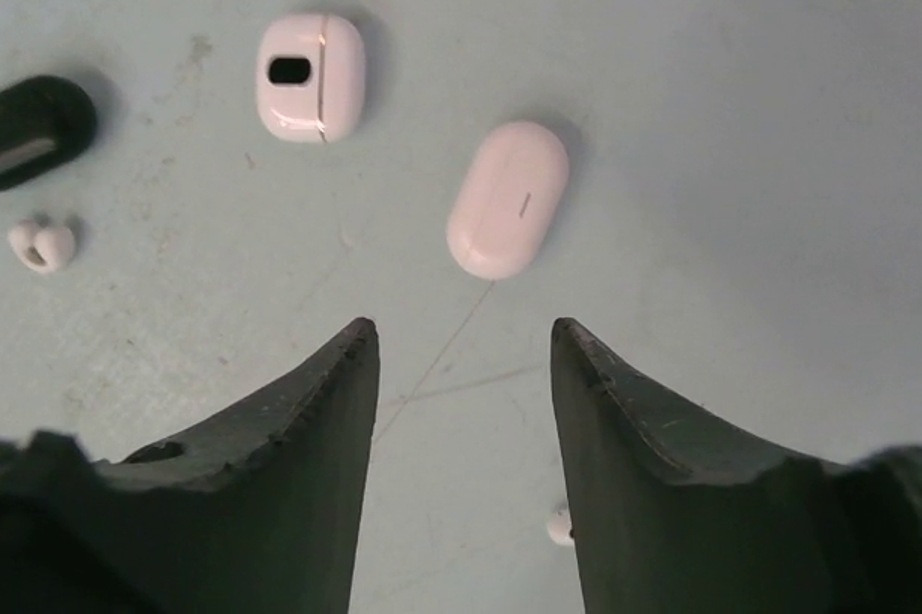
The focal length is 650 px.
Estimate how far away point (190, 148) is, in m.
0.289
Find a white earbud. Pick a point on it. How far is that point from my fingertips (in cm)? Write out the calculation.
Where the fingertips would meet: pixel (460, 331), depth ~ 14.9 cm
White earbud: pixel (44, 244), depth ~ 27.8 cm
Ahead = object depth - fingertip depth = 27.8 - 14.9 = 12.9 cm
Right of the fingertips ~ -18.1 cm
Down from the fingertips ~ -2.2 cm
Total distance = sqrt(ahead**2 + right**2 + down**2) = sqrt(12.9**2 + (-18.1)**2 + (-2.2)**2) = 22.3 cm
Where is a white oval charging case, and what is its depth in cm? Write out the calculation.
Pixel: (310, 63)
Edges: (310, 15), (310, 142)
Span in pixels = 142 - 15 = 127 px
Physical span ~ 5.2 cm
Distance from the camera = focal length * physical span / span in pixels = 650 * 5.2 / 127 = 26.6 cm
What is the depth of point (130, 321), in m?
0.290
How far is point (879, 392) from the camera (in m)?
0.278
